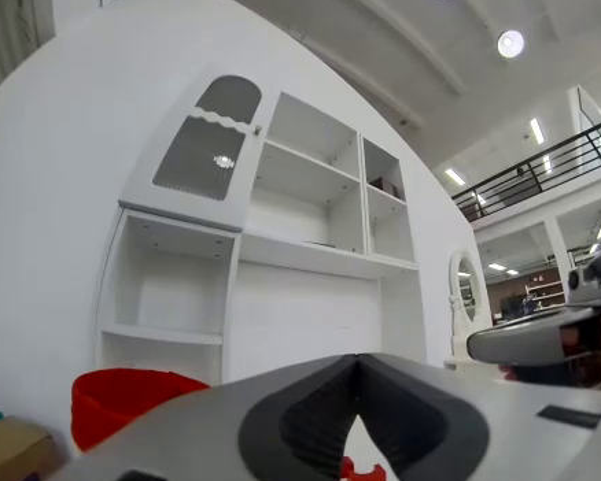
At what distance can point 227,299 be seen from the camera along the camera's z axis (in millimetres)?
446

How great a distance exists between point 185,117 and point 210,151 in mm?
137

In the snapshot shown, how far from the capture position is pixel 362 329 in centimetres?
81.6

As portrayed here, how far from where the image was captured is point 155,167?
447 millimetres

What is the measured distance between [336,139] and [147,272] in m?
0.905

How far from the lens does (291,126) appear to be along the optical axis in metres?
0.875

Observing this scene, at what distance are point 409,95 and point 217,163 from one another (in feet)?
13.270

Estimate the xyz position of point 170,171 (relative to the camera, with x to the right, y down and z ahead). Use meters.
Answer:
(-0.311, -0.164, 0.463)

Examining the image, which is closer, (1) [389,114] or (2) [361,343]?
(2) [361,343]

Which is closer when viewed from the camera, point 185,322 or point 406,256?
point 185,322

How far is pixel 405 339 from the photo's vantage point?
725mm

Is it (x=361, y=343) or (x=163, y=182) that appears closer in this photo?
(x=163, y=182)

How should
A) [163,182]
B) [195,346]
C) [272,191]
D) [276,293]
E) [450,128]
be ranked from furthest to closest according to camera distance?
[450,128], [272,191], [276,293], [195,346], [163,182]

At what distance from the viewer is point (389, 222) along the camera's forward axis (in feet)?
3.011

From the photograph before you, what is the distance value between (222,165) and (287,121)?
0.477 meters

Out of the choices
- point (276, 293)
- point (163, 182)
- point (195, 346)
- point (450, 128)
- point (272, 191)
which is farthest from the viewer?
point (450, 128)

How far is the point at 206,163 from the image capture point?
0.507 m

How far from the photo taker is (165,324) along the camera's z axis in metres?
0.548

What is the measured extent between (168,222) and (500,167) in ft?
15.694

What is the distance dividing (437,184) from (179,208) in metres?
2.127

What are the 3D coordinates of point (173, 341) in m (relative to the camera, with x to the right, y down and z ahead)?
(-0.383, 0.286, 0.539)

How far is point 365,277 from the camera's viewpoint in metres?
0.894

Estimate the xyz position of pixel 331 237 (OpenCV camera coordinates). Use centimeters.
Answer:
(12.6, -1.2, 84.6)
